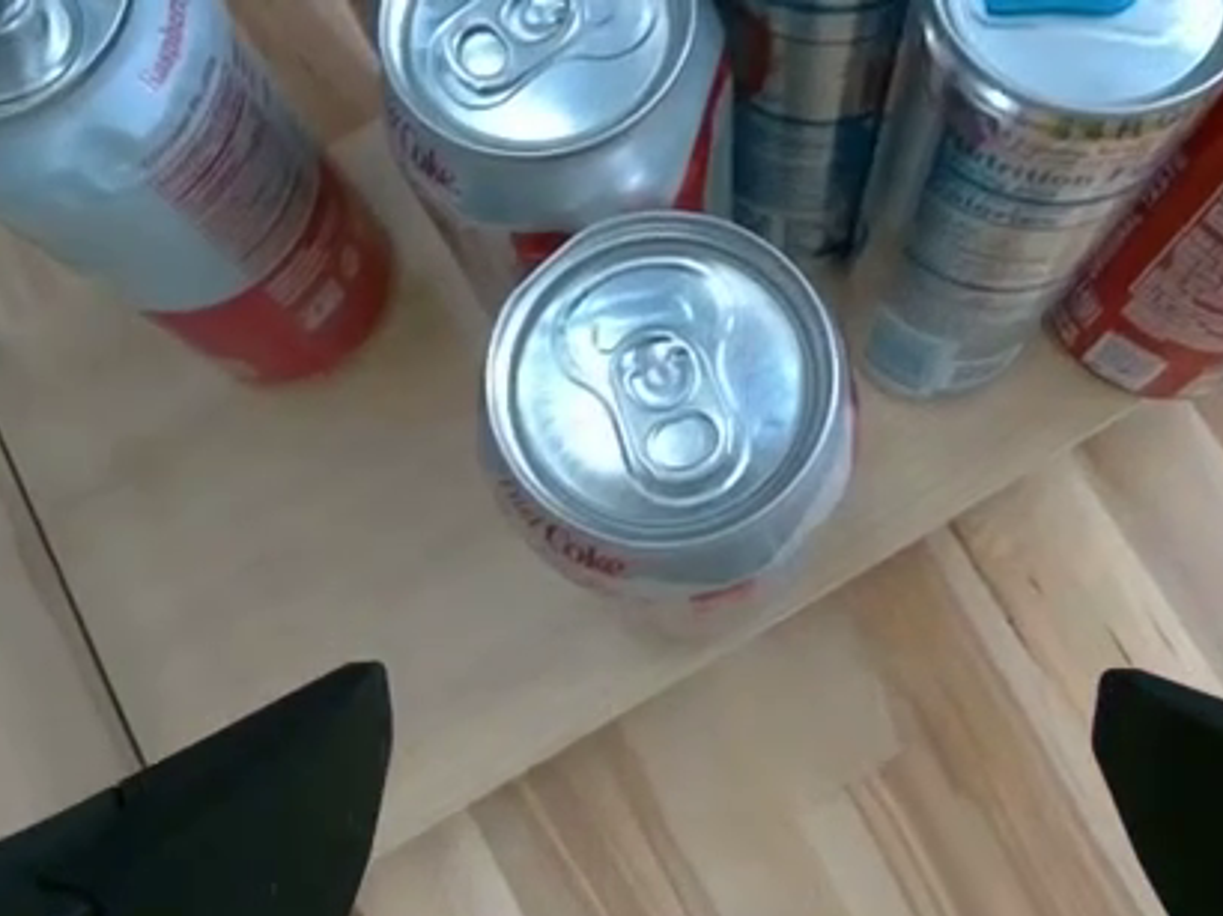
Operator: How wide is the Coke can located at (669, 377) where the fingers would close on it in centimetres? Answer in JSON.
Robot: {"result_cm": 6.1}
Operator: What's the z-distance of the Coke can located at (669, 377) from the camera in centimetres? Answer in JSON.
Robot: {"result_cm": 15.0}
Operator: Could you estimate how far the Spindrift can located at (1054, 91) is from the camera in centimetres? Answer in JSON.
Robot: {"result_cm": 14.4}
